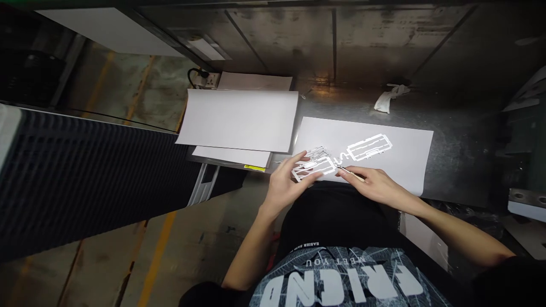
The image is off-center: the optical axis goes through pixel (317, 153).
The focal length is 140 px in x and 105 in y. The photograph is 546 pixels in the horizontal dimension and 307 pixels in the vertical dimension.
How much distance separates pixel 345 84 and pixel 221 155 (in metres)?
0.674

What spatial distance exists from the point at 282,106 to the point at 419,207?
557 mm

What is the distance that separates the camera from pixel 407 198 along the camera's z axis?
8.87 inches

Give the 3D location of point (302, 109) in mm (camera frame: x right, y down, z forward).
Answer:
(-61, -237, 548)

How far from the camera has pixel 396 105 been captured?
1.677 feet

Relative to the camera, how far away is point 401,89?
0.476m

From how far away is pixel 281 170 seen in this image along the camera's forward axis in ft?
0.847

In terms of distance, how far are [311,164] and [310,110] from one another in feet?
1.210

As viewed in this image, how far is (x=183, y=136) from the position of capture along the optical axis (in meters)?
0.580

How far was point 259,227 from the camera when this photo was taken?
10.13 inches

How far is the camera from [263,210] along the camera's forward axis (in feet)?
0.845

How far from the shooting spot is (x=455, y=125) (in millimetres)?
486

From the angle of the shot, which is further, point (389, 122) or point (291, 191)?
point (389, 122)

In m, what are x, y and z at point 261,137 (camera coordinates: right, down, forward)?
(-0.218, -0.082, 0.529)

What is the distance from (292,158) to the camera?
274mm

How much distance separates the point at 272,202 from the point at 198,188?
1051mm

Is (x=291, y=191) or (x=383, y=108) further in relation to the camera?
(x=383, y=108)

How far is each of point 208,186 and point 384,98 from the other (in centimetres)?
131.1

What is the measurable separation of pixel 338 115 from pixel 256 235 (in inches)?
20.81

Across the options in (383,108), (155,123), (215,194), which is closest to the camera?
(383,108)

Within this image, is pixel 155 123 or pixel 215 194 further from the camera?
pixel 155 123

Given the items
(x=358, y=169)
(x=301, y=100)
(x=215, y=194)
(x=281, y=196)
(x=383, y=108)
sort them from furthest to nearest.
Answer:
(x=215, y=194)
(x=301, y=100)
(x=383, y=108)
(x=358, y=169)
(x=281, y=196)

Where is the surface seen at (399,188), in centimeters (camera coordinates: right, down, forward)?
(14.4, 8.1, 23.6)
